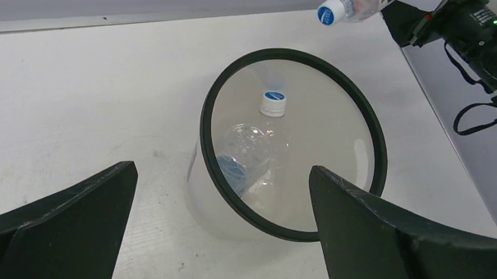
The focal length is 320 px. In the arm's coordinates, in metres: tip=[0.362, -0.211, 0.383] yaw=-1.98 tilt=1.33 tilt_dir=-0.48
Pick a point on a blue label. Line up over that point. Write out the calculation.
Blue label: at (326, 16)
Where the gripper would land: (158, 247)
Gap right in the picture ≈ 0.164 m
Gap up in the picture ≈ 0.265 m
Picture right, in the arm's axes = (cos(yaw), sin(yaw)) = (cos(-1.98), sin(-1.98)) = (-0.398, -0.917)
Picture up, in the arm's axes = (-sin(yaw), cos(yaw)) = (0.917, -0.398)
Move = gap right · picture right + gap up · picture up = 0.164 · (-0.398, -0.917) + 0.265 · (0.917, -0.398) = (0.178, -0.256) m
Target = tip + move = (0.362, -0.211) + (0.178, -0.256) = (0.540, -0.467) m
Length of the move = √(0.178² + (-0.256)²) = 0.312 m
Already lined up (within 0.02 m)? 0.312 ≥ 0.02, so no
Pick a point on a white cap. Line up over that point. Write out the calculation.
White cap: at (273, 102)
Where the gripper would land: (158, 247)
Gap right in the picture ≈ 0.104 m
Gap up in the picture ≈ 0.153 m
Picture right, in the arm's axes = (cos(yaw), sin(yaw)) = (cos(-1.98), sin(-1.98)) = (-0.398, -0.917)
Picture up, in the arm's axes = (-sin(yaw), cos(yaw)) = (0.917, -0.398)
Move = gap right · picture right + gap up · picture up = 0.104 · (-0.398, -0.917) + 0.153 · (0.917, -0.398) = (0.099, -0.156) m
Target = tip + move = (0.362, -0.211) + (0.099, -0.156) = (0.461, -0.367) m
Length of the move = √(0.099² + (-0.156)²) = 0.185 m
Already lined up (within 0.02 m)? 0.185 ≥ 0.02, so no
